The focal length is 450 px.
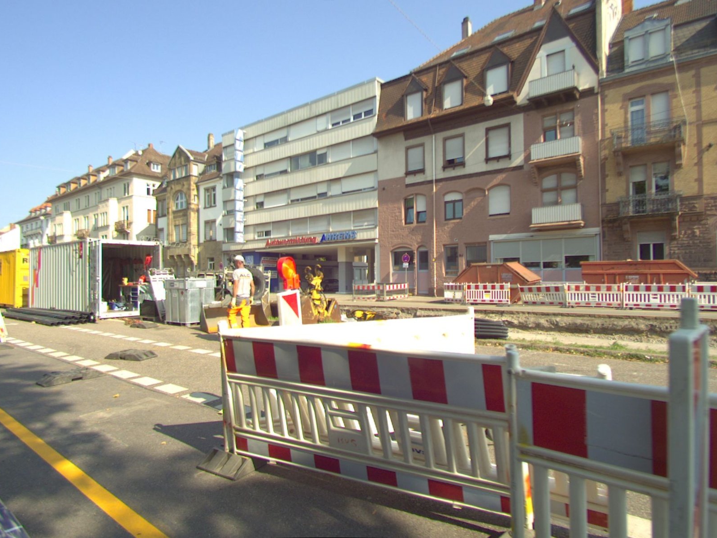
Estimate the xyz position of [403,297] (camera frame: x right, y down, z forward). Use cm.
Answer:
(288, 181, 2929)

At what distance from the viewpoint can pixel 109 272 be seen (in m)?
17.8

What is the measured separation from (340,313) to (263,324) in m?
2.08

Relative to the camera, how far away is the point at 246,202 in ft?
143

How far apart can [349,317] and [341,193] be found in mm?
26117

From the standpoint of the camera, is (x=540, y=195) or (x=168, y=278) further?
(x=540, y=195)

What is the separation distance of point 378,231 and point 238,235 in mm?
19406

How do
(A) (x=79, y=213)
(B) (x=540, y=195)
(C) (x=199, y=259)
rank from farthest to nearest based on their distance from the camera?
1. (A) (x=79, y=213)
2. (C) (x=199, y=259)
3. (B) (x=540, y=195)

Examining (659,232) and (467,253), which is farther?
(467,253)

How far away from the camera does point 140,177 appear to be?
58.5 meters

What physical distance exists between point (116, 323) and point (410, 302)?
57.6 feet

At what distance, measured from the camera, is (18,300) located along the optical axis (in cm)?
1885

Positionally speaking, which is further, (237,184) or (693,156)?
(237,184)

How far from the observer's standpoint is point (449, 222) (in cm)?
3031

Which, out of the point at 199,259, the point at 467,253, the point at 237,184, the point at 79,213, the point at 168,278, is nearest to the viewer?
the point at 168,278

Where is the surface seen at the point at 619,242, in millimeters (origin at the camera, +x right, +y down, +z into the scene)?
(13614, -1370, 24314)

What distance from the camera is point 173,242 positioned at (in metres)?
50.2

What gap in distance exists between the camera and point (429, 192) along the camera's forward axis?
31075 mm

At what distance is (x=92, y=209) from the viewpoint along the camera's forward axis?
217 ft

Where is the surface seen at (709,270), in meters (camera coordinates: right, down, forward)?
(16.44, 0.06, 22.06)

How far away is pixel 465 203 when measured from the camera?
1162 inches

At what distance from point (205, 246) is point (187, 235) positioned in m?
2.47

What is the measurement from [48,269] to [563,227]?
2473 cm
